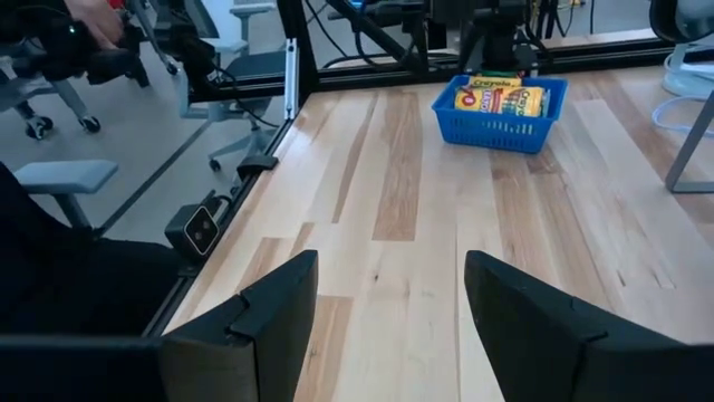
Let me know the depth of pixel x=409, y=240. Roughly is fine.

39 cm

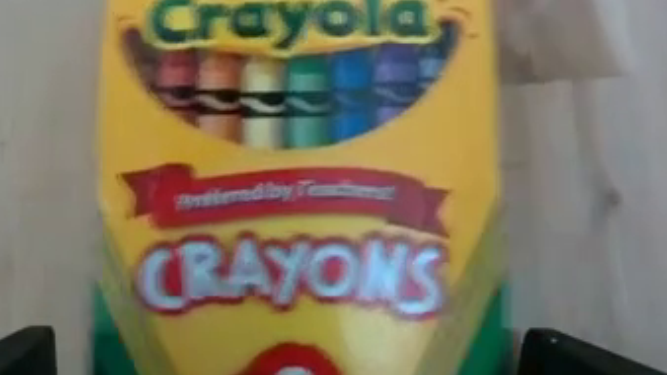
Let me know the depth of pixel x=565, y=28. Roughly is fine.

13 cm

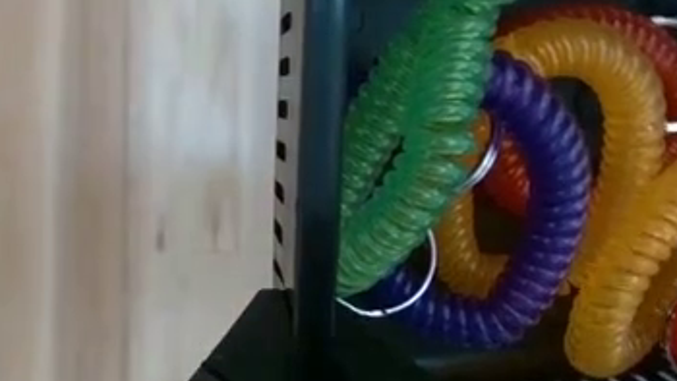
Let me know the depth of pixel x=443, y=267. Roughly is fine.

16 cm

